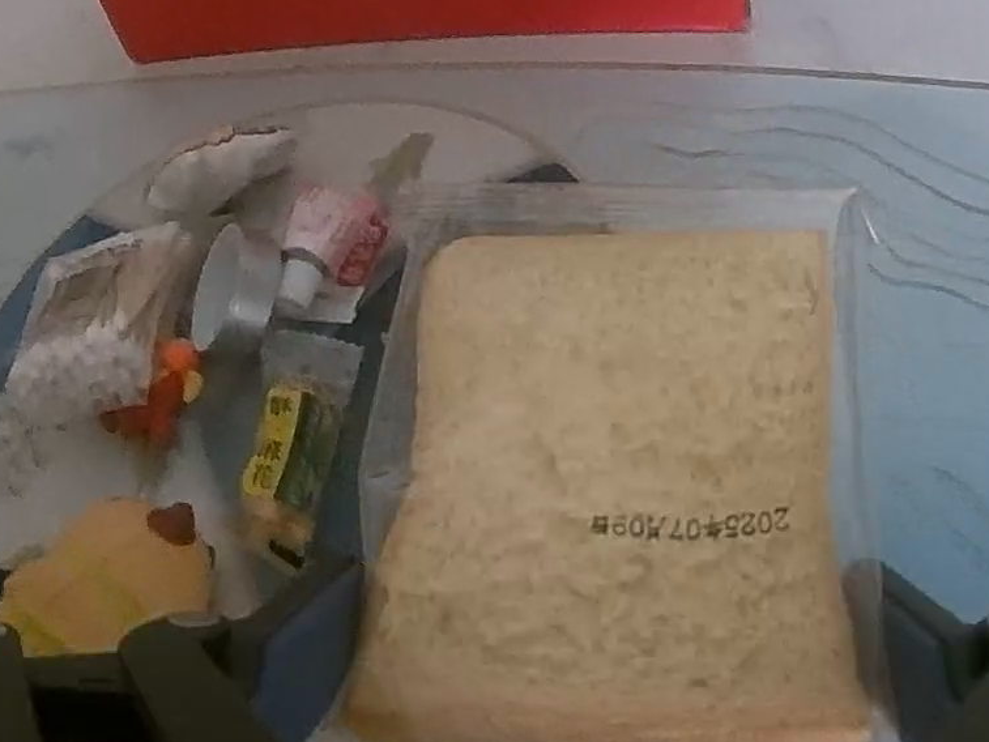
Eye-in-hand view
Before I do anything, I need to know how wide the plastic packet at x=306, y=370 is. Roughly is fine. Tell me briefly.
Approximately 1 inch.
